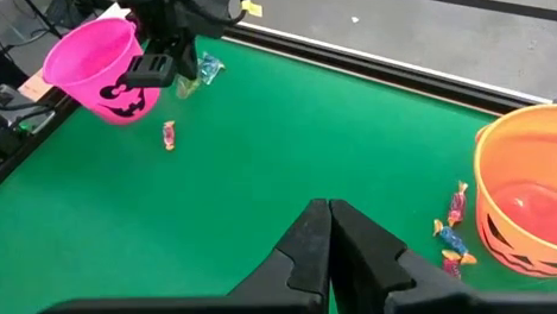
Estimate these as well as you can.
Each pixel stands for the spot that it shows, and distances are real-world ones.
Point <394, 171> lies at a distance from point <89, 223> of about 43.0 centimeters.
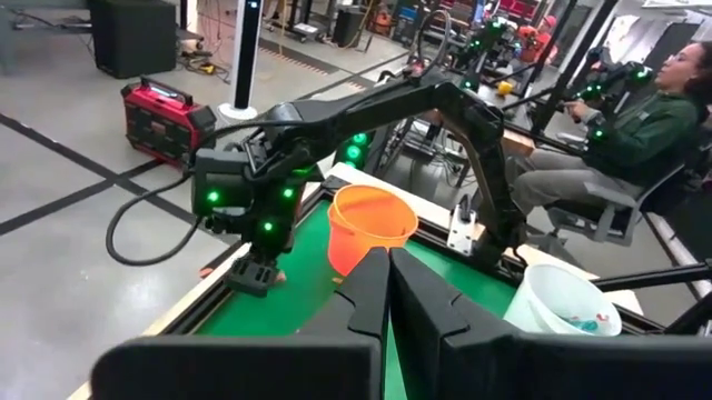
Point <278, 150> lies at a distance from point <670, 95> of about 221.4 centimeters.
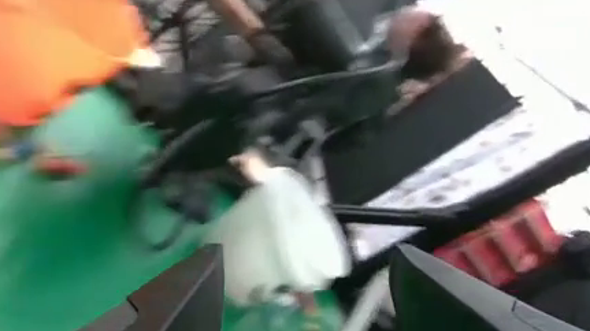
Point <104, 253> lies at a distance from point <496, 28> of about 462.0 centimeters.
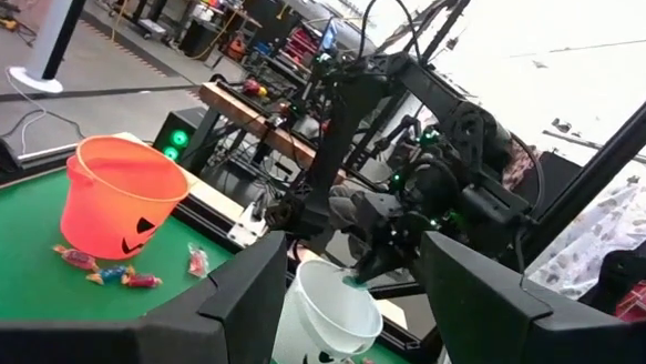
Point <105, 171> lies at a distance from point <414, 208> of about 44.6 centimeters.
